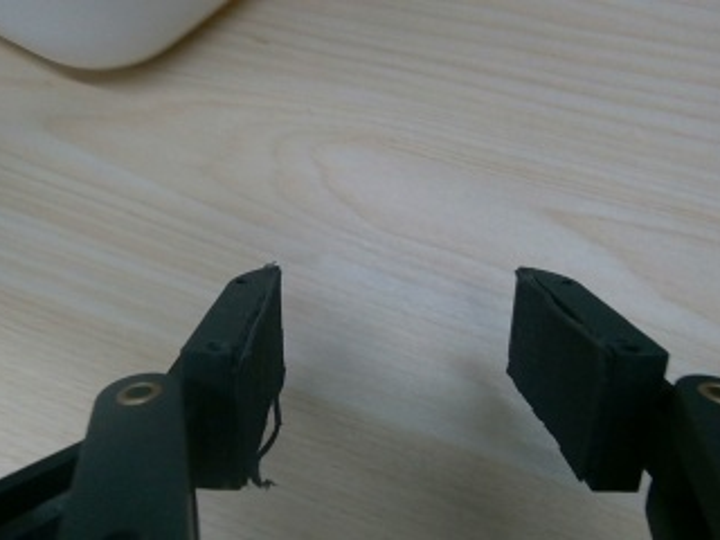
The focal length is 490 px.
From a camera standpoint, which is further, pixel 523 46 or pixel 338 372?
pixel 523 46

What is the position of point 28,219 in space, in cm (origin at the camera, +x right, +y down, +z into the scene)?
(-9.3, -1.4, 13.5)

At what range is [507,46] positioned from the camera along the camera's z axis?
0.169 metres

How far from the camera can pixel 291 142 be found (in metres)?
0.148

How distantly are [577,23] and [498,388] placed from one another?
13.9 cm

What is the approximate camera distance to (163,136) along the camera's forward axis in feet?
0.490

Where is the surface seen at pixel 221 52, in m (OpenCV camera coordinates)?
(-0.048, -0.075, 0.167)

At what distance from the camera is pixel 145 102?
0.513 feet

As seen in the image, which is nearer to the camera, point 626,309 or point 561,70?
point 626,309

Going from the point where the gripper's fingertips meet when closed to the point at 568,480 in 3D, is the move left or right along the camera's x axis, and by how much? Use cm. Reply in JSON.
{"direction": "right", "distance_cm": 3.7}

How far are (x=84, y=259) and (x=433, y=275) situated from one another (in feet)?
0.304

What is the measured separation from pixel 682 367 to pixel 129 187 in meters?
0.153

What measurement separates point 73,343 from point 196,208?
0.153ft

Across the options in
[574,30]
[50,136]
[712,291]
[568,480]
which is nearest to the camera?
[568,480]

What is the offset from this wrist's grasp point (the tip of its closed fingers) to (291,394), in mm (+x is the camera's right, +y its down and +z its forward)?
(-23, 22, 0)

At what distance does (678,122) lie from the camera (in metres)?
0.153

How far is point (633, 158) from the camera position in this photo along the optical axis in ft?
0.478

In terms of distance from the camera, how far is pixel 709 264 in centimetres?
12.9

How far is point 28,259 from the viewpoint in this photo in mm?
129

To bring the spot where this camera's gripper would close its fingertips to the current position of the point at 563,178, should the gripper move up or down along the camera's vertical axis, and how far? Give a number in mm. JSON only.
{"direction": "up", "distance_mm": 33}

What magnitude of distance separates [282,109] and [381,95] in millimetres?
32

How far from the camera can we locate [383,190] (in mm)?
140

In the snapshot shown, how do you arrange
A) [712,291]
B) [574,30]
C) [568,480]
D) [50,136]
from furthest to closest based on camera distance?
[574,30]
[50,136]
[712,291]
[568,480]

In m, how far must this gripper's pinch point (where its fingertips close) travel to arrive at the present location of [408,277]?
0.016

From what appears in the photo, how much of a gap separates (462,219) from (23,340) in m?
0.117

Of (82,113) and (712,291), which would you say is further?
(82,113)

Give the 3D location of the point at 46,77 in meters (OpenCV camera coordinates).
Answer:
(-0.106, -0.065, 0.162)
